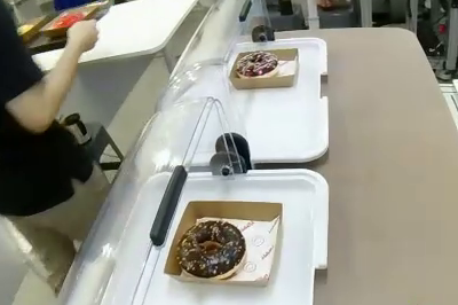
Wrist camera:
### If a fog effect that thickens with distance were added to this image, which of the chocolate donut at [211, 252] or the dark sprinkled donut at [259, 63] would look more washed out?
the dark sprinkled donut

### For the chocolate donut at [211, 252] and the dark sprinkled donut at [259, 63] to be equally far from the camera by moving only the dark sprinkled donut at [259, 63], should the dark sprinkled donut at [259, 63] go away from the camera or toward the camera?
toward the camera

